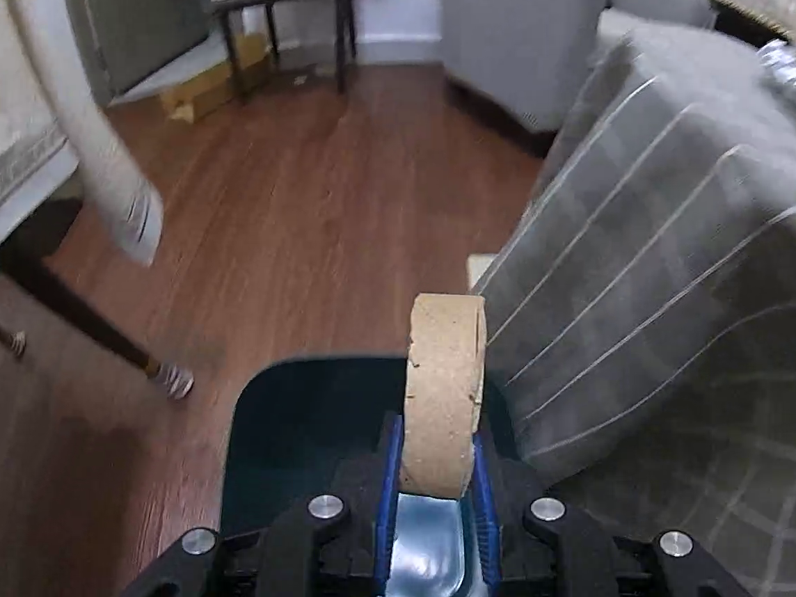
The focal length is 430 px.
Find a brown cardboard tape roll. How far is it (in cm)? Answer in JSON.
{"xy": [443, 393], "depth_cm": 10.6}
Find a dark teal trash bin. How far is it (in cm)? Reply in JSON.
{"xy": [285, 449], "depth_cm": 40.1}
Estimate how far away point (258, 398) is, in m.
0.332
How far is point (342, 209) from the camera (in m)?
0.885
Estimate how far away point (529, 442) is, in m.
0.301
